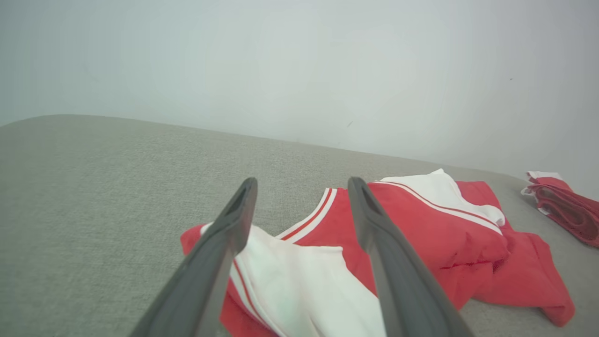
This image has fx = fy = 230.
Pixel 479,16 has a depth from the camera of 46.7 cm.
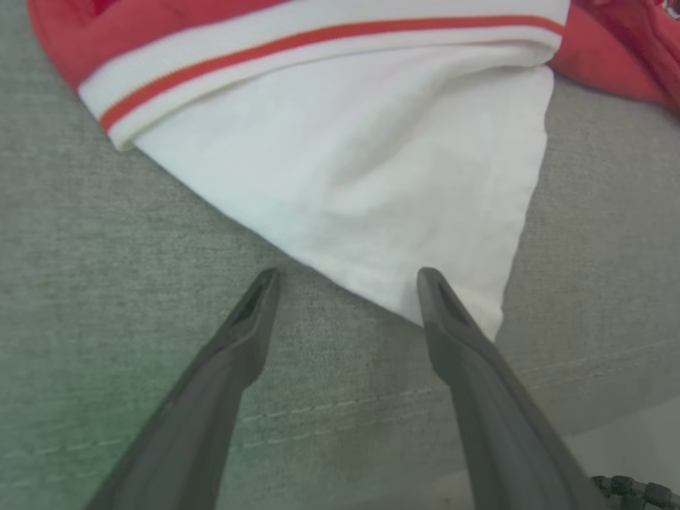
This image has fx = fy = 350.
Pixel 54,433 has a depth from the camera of 8.7 cm.
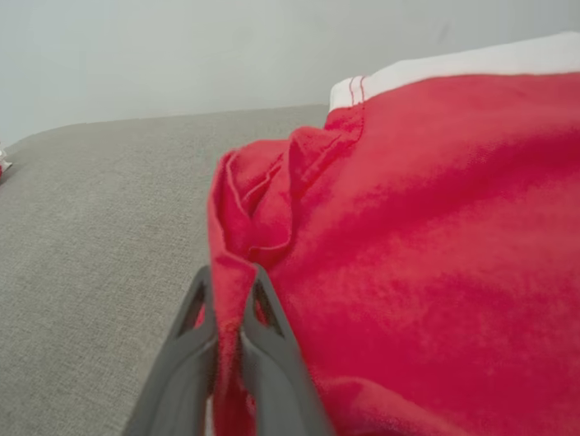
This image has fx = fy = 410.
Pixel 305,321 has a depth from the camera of 12.3 cm.
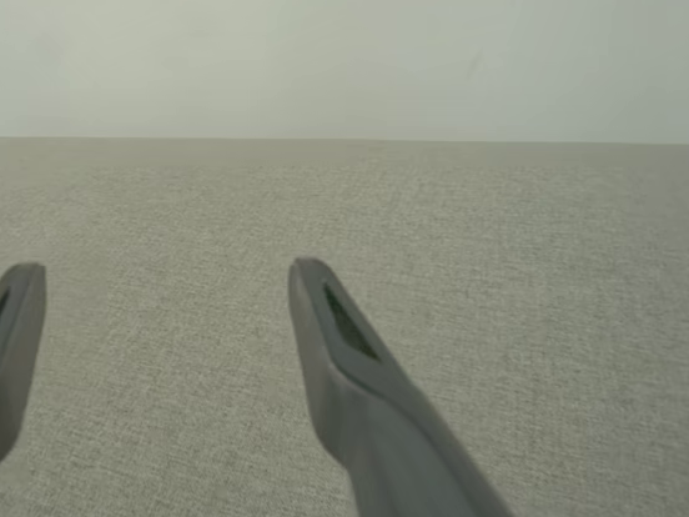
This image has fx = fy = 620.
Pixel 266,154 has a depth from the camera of 42.1 cm.
